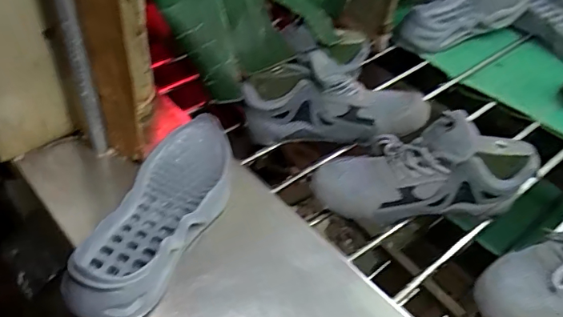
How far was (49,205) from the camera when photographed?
55.6cm

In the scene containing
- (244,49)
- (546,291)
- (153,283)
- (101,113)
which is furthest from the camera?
(244,49)

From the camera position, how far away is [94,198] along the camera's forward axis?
568 millimetres

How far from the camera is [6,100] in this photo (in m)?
0.558

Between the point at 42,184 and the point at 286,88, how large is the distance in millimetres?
347

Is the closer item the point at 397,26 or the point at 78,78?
the point at 78,78

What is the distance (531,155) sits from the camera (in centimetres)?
60.5

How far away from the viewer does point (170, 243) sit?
0.494 m

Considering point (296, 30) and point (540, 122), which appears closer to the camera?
point (296, 30)

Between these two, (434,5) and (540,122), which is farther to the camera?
(434,5)

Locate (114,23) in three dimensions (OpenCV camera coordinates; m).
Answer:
(-0.175, -0.142, 0.488)

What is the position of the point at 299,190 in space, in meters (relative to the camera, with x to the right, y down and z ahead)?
(0.034, 0.061, 0.912)

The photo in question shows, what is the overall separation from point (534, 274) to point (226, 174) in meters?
0.361

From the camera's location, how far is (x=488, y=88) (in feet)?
2.843

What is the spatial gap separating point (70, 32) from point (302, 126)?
0.330 meters

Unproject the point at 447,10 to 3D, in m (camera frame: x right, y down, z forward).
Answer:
(0.324, -0.292, 0.984)

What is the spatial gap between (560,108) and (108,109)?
738 millimetres

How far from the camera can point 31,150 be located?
0.594 m

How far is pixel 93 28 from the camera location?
1.620 feet

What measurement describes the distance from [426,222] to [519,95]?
28.0cm

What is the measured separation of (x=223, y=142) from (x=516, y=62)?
63.0 cm

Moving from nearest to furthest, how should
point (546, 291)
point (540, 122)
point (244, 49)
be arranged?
point (546, 291)
point (244, 49)
point (540, 122)

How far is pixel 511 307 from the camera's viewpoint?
0.515 metres
